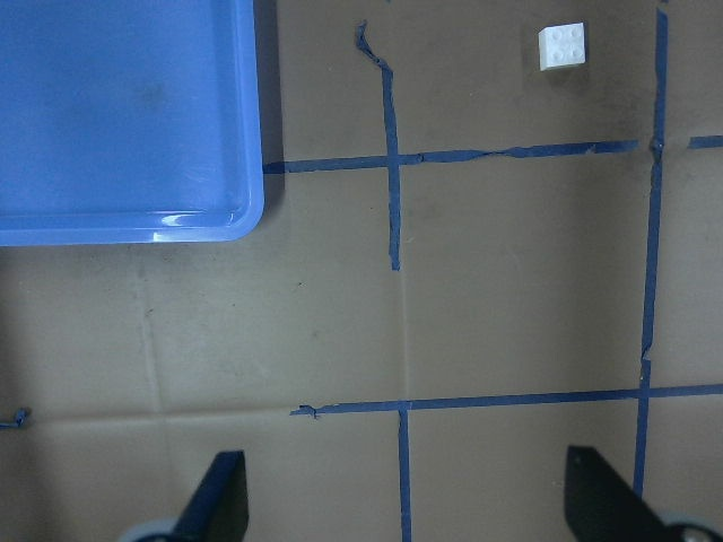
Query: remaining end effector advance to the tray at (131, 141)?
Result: About 330 mm.
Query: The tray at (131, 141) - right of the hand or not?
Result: no
